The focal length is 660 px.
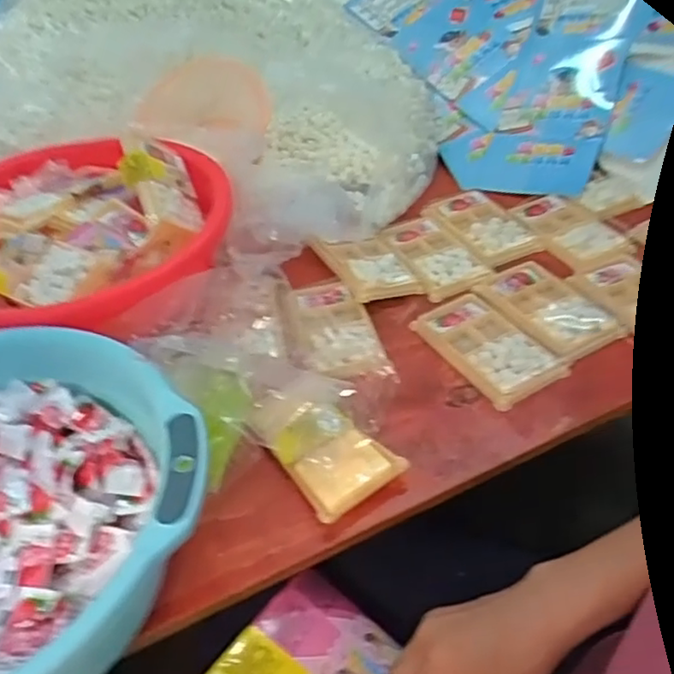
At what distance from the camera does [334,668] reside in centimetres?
46.2

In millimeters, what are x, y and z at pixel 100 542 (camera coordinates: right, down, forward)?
(-162, 141, 451)

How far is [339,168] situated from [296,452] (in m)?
0.405

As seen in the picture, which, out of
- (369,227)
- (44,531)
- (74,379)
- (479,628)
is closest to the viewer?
(479,628)

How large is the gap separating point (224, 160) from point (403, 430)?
1.220 ft

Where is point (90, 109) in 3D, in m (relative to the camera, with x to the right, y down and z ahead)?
(-0.302, -0.279, 0.806)

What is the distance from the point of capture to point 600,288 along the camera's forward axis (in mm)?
654

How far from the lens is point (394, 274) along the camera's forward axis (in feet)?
2.262

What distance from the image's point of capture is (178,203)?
651mm

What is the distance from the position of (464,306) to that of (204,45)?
0.553 m

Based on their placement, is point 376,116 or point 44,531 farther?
point 376,116

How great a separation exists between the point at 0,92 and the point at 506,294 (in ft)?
2.165

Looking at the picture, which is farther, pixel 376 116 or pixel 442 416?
pixel 376 116

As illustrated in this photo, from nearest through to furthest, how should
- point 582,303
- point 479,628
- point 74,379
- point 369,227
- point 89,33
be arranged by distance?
point 479,628 → point 74,379 → point 582,303 → point 369,227 → point 89,33

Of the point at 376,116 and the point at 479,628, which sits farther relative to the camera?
the point at 376,116

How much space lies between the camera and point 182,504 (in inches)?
15.55

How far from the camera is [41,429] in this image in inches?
19.61

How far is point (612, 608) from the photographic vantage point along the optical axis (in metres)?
0.385

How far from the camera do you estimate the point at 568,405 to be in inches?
22.25

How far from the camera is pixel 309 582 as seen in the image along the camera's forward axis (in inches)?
20.21

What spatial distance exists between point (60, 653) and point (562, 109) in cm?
80.0

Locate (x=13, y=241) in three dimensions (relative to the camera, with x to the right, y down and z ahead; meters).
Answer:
(-0.295, -0.087, 0.600)

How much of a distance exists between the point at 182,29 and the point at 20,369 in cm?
57.9
